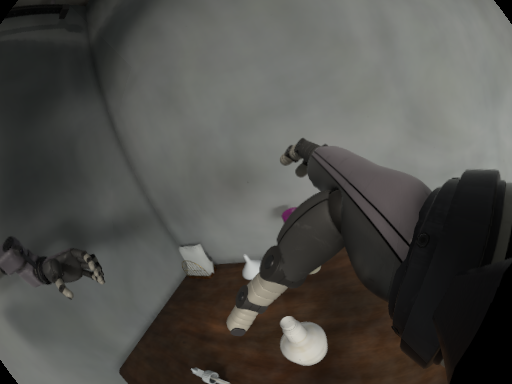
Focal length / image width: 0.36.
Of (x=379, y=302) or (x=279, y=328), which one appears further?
(x=279, y=328)

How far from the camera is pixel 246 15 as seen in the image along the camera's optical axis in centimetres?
35.2

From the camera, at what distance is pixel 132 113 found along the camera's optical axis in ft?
1.993

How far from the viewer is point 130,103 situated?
1.931 feet

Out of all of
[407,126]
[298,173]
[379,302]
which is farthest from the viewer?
[407,126]

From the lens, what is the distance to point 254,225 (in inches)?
26.17

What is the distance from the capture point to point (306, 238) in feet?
0.246

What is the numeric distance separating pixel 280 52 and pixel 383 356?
76.7 centimetres

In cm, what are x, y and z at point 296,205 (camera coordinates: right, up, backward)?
(12.9, -4.3, -57.8)

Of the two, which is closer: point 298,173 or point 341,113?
point 298,173

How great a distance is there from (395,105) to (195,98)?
590 mm

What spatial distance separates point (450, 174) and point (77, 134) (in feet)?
4.632

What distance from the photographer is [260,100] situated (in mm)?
466

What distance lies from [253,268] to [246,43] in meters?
0.748

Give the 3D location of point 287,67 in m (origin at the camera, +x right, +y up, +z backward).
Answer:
(0.083, 0.328, -0.404)

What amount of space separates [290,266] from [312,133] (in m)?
0.452

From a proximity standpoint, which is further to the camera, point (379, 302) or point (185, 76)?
point (185, 76)

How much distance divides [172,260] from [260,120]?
76.5 cm

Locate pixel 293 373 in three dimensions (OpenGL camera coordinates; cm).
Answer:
(8.6, -41.5, -26.9)

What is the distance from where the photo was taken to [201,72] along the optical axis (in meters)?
0.468

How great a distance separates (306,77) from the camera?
0.403 metres

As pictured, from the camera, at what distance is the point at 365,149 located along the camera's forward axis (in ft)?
1.434

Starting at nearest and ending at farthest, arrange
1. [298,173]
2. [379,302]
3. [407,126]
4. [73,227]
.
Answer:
[298,173] → [379,302] → [407,126] → [73,227]
